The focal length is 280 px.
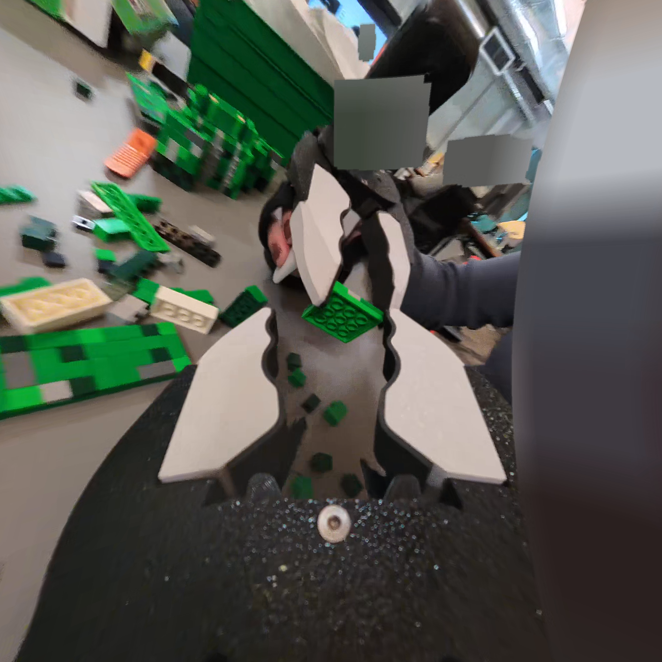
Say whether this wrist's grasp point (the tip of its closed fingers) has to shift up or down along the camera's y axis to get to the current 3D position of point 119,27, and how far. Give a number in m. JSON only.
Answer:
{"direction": "up", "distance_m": 0.339}

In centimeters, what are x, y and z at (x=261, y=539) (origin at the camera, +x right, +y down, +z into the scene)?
(-1.2, 3.6, 4.7)

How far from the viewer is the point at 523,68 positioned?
14.508 ft

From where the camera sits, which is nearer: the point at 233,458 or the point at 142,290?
the point at 233,458

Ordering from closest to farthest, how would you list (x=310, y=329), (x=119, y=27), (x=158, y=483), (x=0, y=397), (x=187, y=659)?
(x=187, y=659) → (x=158, y=483) → (x=0, y=397) → (x=310, y=329) → (x=119, y=27)

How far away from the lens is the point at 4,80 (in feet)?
0.653

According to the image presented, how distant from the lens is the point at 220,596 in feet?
0.136

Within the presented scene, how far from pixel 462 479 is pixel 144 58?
494mm

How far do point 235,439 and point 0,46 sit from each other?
1.229 feet

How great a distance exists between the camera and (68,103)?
226mm

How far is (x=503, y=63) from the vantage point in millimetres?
4528

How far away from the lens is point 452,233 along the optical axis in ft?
8.434

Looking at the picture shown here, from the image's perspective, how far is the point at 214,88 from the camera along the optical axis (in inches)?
14.79

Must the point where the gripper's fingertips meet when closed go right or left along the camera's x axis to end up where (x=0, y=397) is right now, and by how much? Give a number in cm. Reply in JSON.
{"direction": "left", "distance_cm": 11.7}

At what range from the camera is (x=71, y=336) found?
123 millimetres

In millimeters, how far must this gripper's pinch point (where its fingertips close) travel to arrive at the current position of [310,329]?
100

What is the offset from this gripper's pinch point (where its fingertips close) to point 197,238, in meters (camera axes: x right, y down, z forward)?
(-0.105, -0.063, 0.074)

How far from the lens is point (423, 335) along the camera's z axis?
107 mm

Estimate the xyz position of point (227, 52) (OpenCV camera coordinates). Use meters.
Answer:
(-0.130, -0.352, 0.350)

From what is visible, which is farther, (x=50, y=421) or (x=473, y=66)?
(x=473, y=66)

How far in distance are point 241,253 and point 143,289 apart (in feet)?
0.345

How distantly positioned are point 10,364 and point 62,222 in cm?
10.0

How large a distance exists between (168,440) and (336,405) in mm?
137

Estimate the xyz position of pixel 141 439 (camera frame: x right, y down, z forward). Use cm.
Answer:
(-4.6, 2.7, 6.8)

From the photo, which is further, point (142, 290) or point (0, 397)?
point (142, 290)

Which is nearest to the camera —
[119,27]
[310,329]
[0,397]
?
[0,397]

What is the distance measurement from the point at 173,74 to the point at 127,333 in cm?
36.2
